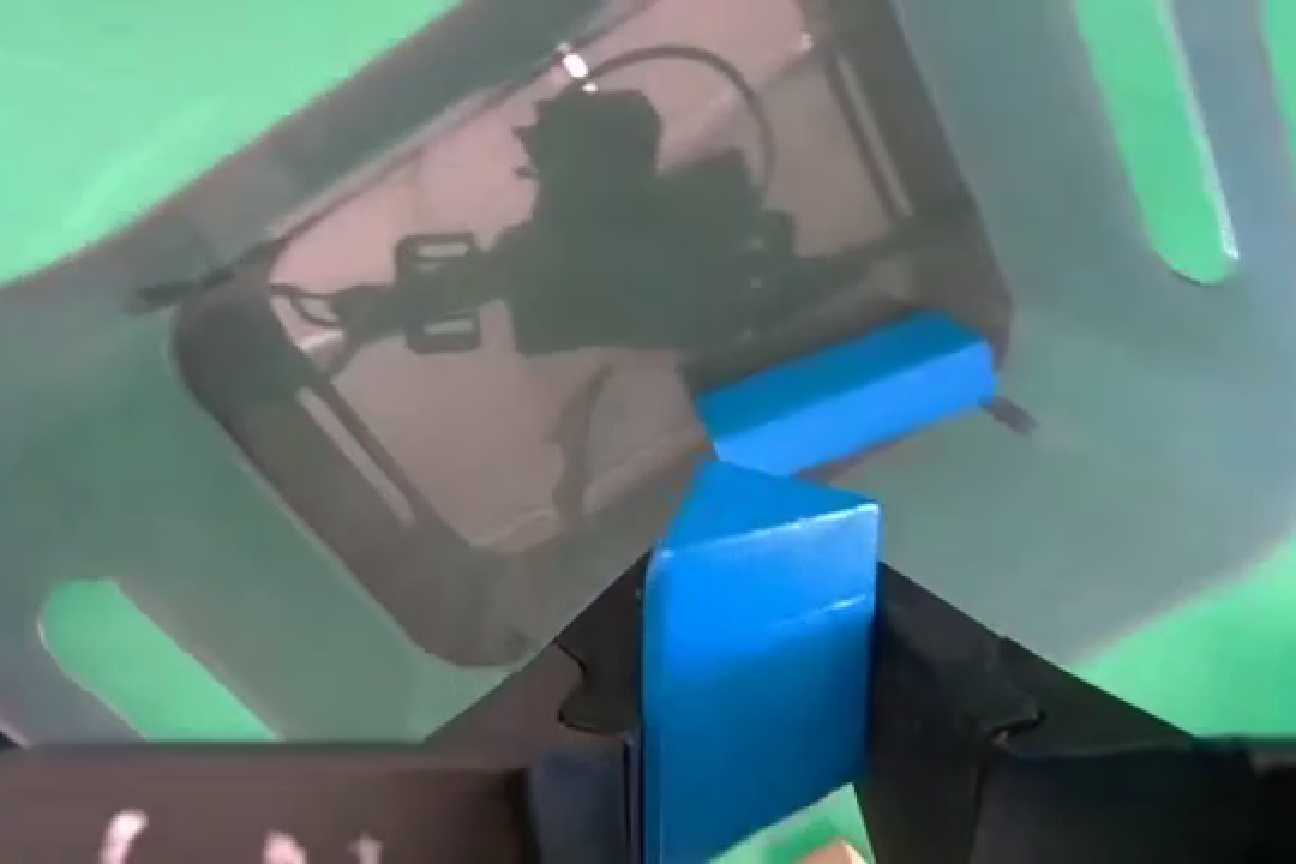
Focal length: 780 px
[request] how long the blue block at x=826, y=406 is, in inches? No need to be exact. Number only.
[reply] 3
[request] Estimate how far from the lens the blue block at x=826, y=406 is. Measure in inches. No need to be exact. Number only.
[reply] 7
